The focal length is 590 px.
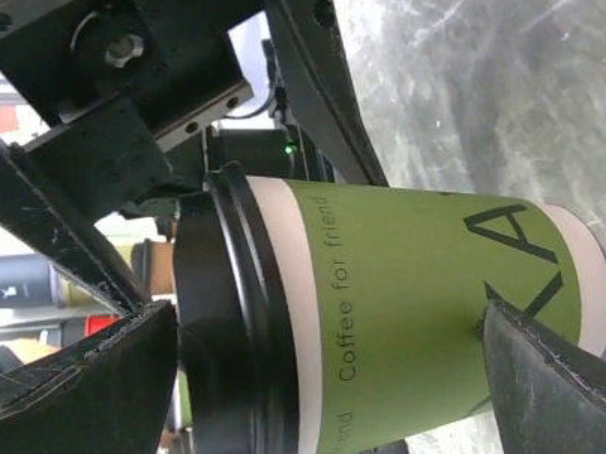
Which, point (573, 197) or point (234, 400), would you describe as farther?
point (573, 197)

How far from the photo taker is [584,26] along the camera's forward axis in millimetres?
176

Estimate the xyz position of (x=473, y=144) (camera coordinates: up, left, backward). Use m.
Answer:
(0.034, -0.071, -0.241)

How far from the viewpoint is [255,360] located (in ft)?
0.421

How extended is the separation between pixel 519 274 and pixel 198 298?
0.085m

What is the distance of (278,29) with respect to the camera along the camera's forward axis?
0.202 metres

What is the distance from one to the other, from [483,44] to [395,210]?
11.0 cm

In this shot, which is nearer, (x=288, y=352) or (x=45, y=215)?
(x=288, y=352)

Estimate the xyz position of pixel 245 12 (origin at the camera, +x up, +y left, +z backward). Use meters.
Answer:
(0.075, 0.020, -0.209)

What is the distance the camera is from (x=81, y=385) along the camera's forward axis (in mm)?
98

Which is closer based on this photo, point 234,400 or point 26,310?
point 234,400

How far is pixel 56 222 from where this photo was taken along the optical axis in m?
0.184

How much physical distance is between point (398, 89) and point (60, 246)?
19.1 cm

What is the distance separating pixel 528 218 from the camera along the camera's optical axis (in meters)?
0.171

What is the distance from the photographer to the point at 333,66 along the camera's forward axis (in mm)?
200

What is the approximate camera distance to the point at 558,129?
0.622ft

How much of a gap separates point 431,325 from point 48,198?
0.121 metres

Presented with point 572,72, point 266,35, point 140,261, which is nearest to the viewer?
point 572,72

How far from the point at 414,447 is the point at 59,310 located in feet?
8.108

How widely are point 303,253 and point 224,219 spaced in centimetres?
2.0

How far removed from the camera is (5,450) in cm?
7.8

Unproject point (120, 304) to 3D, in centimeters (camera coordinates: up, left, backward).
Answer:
(-2.5, 5.8, -19.4)

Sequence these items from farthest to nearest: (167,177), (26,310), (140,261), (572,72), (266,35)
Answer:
(26,310) → (140,261) → (266,35) → (167,177) → (572,72)
